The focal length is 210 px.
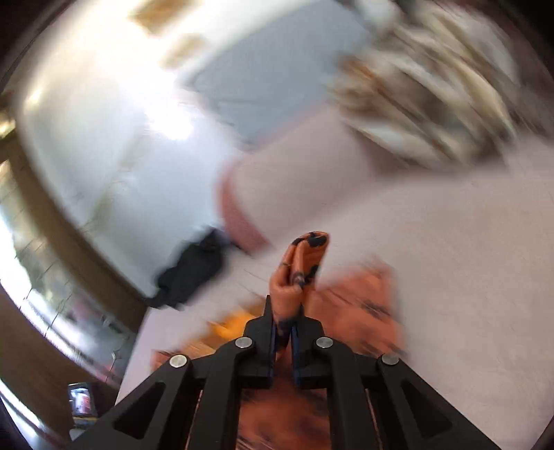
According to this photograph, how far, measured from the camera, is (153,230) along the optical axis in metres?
0.922

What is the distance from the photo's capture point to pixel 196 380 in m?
0.061

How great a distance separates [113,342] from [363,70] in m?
1.395

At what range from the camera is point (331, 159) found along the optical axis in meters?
0.442

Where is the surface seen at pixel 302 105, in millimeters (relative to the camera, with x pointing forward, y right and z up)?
(502, 68, 386)

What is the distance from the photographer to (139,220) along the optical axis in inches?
35.12

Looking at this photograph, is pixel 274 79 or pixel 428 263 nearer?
pixel 428 263

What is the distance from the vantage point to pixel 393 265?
20.4 centimetres

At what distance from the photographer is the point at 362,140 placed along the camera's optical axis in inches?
16.00

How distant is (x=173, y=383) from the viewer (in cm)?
5.2

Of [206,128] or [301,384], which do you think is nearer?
[301,384]

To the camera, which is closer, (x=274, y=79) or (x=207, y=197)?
(x=274, y=79)

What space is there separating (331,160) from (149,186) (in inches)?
31.56

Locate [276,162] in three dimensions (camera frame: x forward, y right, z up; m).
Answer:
(0.476, -0.006, 0.189)

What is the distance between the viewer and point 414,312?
0.150 metres

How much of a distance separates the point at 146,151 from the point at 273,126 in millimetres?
588

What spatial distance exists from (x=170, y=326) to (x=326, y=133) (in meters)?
0.575

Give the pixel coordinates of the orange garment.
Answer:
[305,262]
